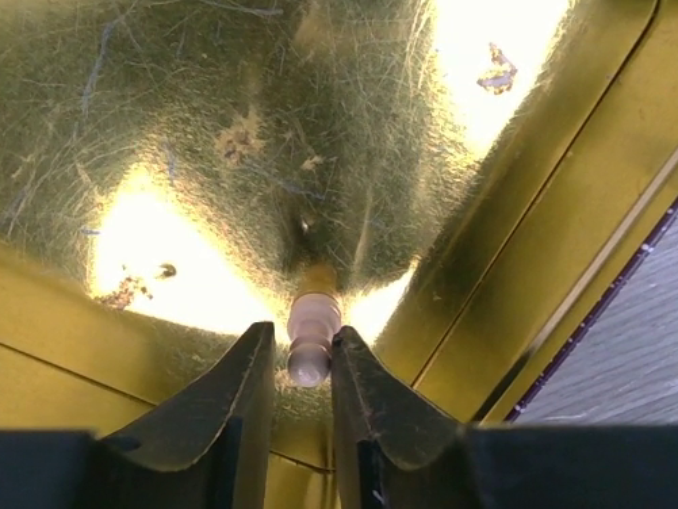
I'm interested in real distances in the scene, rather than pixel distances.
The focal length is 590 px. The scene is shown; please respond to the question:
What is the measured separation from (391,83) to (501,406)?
0.078m

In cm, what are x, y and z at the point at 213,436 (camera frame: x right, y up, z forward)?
(-1.7, -2.4, 7.5)

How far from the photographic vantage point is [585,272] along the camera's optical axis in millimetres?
116

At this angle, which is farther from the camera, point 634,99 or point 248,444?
point 634,99

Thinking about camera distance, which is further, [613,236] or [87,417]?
[87,417]

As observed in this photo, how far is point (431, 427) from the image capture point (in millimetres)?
81

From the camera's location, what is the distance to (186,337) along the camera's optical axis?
17.1cm

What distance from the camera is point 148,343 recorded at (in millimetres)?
172

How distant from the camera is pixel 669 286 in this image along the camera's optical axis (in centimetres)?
16.6

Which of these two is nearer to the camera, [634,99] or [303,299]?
[634,99]

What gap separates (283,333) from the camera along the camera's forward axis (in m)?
0.170

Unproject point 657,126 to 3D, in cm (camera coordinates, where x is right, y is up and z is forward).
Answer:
(6.1, 2.4, 11.5)

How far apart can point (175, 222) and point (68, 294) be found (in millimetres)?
41

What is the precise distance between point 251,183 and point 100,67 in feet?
0.150

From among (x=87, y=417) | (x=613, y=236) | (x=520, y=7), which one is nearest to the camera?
(x=613, y=236)

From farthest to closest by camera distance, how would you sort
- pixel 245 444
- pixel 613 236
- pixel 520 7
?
pixel 520 7 → pixel 613 236 → pixel 245 444

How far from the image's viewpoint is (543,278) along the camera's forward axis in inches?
5.11

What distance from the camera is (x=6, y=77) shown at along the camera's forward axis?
14.1 centimetres

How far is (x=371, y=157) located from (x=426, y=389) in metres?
0.067

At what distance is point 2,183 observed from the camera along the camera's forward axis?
152mm

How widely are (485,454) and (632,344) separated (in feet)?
0.530

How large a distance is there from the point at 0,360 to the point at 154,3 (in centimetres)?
11.0

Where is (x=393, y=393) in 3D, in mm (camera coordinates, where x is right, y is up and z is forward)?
(9, -23, 96)
